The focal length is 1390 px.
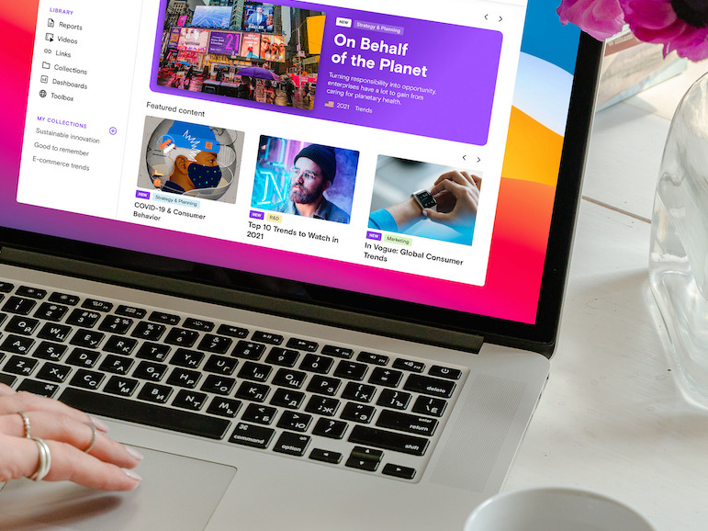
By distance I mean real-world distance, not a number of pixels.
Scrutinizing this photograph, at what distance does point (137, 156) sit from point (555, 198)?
27cm

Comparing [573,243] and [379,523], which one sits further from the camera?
[573,243]

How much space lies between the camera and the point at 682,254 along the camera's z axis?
928 millimetres

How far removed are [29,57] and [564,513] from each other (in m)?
0.46

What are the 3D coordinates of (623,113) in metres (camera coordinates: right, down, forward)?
(0.23, -0.13, 1.24)

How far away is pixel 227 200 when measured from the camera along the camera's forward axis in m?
0.90

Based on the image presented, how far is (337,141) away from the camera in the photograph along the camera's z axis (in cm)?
89

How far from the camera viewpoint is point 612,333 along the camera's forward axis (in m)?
0.97

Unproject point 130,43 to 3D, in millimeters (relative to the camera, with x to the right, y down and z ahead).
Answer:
(-145, -145, 892)

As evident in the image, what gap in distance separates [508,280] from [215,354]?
0.19 meters

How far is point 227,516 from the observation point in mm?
764

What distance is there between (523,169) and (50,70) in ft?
1.03

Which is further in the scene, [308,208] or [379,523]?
[308,208]

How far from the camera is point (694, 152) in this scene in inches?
34.9

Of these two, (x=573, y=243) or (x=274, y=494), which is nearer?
(x=274, y=494)

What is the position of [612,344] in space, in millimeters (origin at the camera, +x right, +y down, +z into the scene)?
(170, 52, 962)

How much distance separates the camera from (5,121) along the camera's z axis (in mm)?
917

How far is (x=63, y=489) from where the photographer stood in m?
0.77

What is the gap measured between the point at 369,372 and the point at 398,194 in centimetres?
11

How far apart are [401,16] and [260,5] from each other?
3.5 inches

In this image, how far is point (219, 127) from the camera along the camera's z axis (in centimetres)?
89
